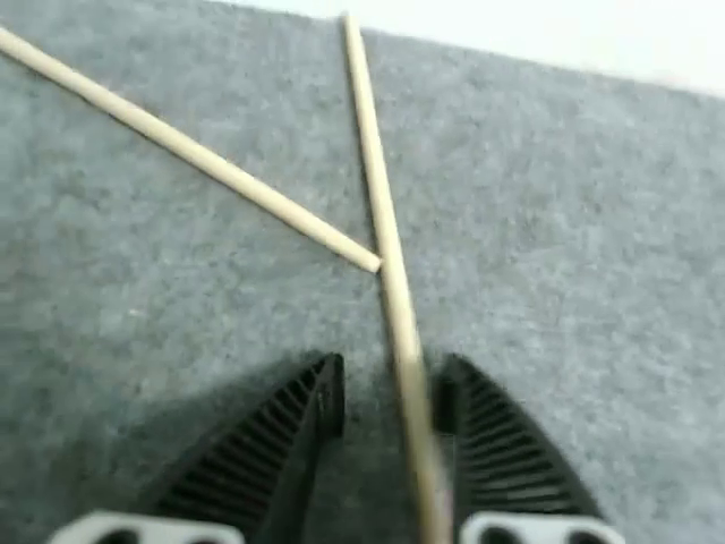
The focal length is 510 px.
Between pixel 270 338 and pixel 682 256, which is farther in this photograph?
pixel 682 256

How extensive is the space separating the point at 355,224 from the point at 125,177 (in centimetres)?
6.5

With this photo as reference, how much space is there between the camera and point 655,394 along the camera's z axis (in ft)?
0.475

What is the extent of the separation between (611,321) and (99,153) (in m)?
0.155

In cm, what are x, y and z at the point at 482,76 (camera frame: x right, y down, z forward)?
(4.1, -7.6, 19.9)

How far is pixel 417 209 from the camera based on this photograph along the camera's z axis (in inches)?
6.26

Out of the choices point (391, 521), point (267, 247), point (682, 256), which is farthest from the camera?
point (682, 256)

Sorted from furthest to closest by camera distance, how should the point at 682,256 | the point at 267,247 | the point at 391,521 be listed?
the point at 682,256 → the point at 267,247 → the point at 391,521

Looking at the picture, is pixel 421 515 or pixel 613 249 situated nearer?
pixel 421 515

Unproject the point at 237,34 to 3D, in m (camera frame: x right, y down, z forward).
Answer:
(-0.049, -0.083, 0.180)

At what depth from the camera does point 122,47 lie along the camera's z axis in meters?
0.164

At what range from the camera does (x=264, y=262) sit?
0.454ft

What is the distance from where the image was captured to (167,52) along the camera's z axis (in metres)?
0.168

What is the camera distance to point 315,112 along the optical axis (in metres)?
0.171

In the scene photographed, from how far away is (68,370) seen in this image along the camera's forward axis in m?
0.114

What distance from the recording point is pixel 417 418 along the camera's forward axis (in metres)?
0.125

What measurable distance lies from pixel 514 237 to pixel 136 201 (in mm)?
111

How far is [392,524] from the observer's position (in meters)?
0.113

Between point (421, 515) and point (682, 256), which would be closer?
point (421, 515)

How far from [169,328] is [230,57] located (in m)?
0.100

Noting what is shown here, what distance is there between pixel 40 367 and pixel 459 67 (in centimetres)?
16.9

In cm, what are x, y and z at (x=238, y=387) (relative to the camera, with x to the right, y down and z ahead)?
(-3.3, 2.7, 12.0)

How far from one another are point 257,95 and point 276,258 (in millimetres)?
63
